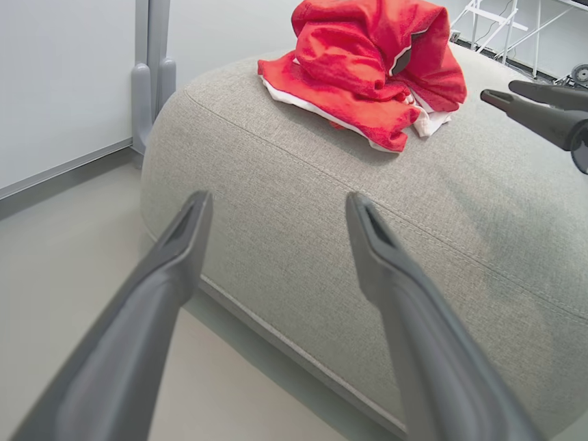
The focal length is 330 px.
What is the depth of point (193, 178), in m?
0.376
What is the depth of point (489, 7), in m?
2.956
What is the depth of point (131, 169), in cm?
73.3
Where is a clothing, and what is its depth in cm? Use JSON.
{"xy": [370, 74], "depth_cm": 32.1}
